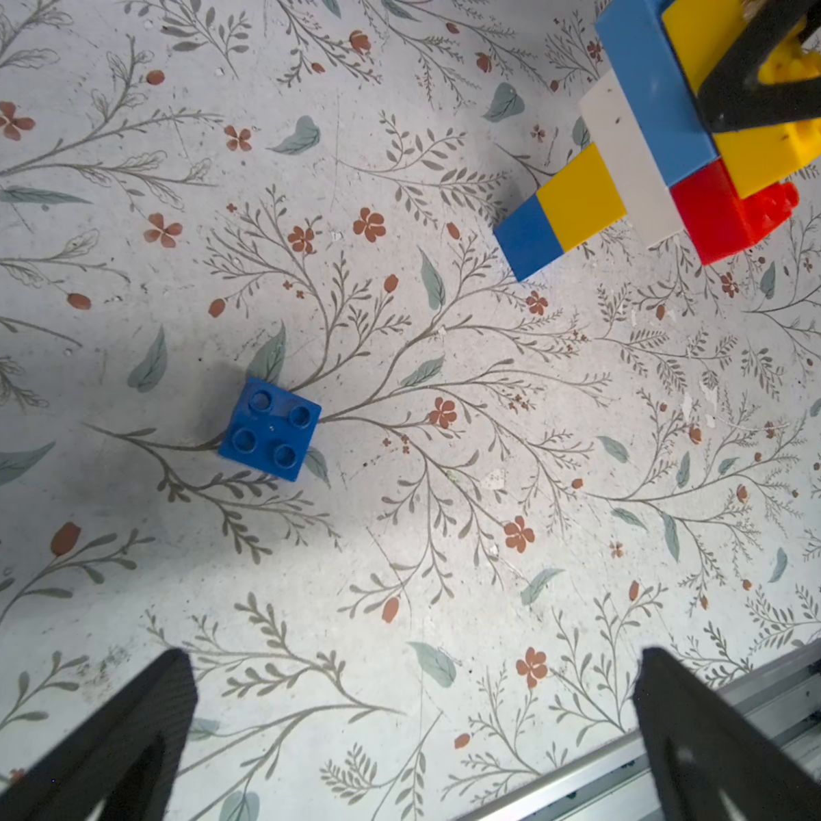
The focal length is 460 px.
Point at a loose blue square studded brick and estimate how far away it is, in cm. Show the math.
Pixel: (270, 428)
Edges: (233, 414), (310, 445)
Size in pixels = sqrt((310 - 233)^2 + (445 - 414)^2) = 83 px
Real size: about 3.2 cm
Depth = focal length * real size / size in pixels = 460 * 3.2 / 83 = 17.7 cm
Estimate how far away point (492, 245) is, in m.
0.259
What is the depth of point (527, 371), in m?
0.259
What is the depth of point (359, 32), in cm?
24.0
